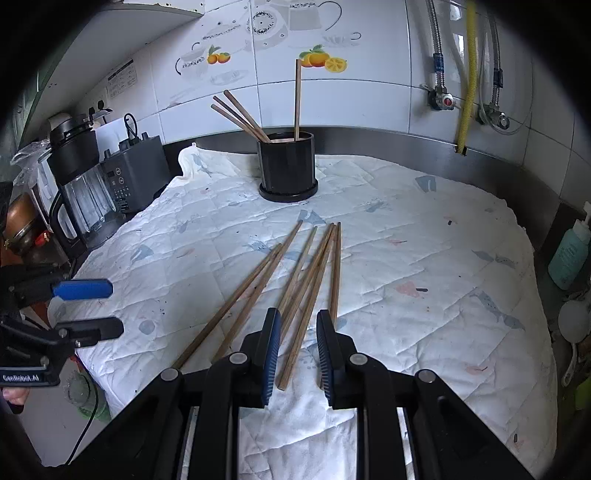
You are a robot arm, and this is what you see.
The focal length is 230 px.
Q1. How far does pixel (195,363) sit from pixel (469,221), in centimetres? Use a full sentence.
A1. Taking depth into account, pixel (469,221) and pixel (195,363) are 44.8cm apart.

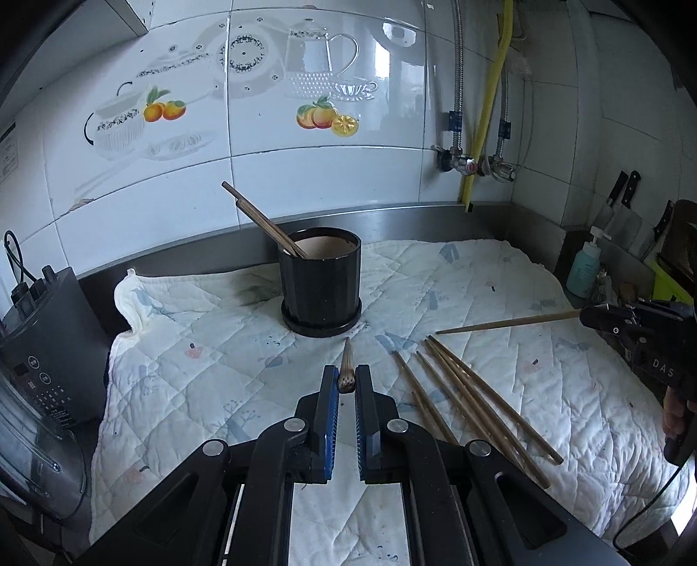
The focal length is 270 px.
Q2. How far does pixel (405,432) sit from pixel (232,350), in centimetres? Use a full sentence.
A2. Taking depth into account, pixel (232,350) and pixel (405,432) are 29.5cm apart.

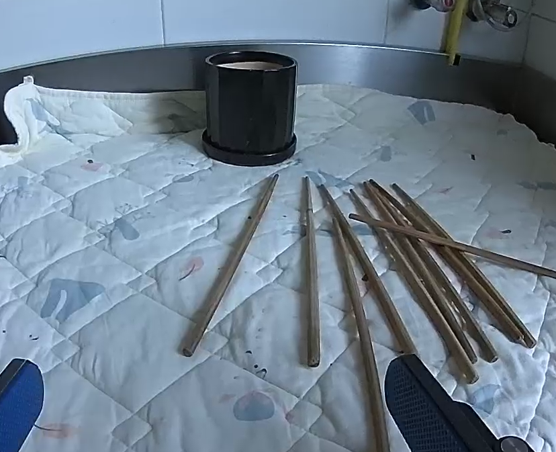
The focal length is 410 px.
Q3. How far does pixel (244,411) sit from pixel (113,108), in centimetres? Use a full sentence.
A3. Taking depth into account, pixel (113,108) and pixel (244,411) are 42.6cm apart.

